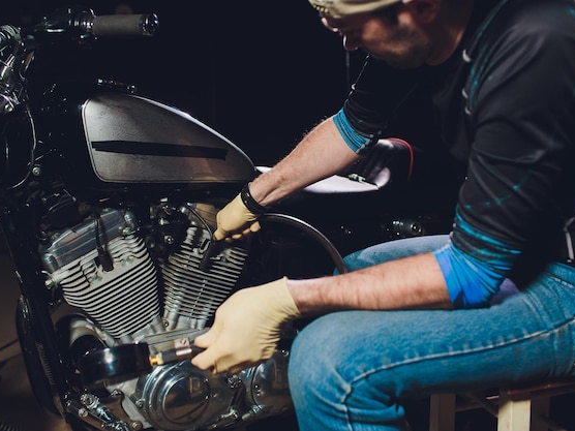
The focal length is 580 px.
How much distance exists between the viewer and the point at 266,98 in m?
3.72

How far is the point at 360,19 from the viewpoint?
0.95 metres

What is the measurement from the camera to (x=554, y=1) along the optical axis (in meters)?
0.86

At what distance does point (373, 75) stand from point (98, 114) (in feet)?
2.01

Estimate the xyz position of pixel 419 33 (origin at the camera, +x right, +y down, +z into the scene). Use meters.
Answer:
(0.22, -0.30, 0.96)

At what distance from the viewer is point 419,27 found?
0.95 m

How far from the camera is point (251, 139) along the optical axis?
149 inches

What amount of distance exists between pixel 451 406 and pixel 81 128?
3.62 feet

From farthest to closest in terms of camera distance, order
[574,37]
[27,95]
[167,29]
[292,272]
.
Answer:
1. [167,29]
2. [292,272]
3. [27,95]
4. [574,37]

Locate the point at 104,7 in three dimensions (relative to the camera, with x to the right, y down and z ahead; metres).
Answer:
(-1.08, -1.23, 3.41)

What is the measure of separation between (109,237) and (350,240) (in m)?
0.64

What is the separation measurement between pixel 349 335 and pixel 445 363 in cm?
16

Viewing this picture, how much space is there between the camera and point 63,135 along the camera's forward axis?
1.23 metres

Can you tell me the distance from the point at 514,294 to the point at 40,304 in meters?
1.01

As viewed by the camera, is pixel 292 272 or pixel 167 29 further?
pixel 167 29

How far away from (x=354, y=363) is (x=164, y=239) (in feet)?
1.94

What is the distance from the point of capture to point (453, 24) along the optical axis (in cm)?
99

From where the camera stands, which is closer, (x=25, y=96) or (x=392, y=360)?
(x=392, y=360)

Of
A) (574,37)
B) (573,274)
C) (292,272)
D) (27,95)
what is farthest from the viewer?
(292,272)

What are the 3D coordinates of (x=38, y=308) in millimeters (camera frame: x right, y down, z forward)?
(-565, 212, 1308)

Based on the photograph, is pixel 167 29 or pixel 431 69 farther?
pixel 167 29

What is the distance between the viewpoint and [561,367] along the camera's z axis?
39.9 inches

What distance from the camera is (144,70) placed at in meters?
3.56
